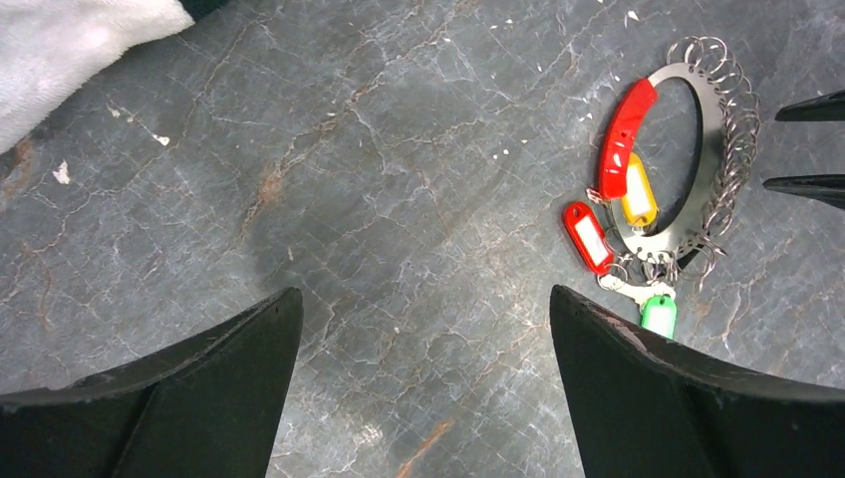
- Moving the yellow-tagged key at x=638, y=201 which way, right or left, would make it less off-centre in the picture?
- Left
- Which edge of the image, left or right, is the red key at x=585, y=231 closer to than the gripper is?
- Right
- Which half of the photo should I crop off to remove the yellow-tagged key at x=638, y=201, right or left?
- Right
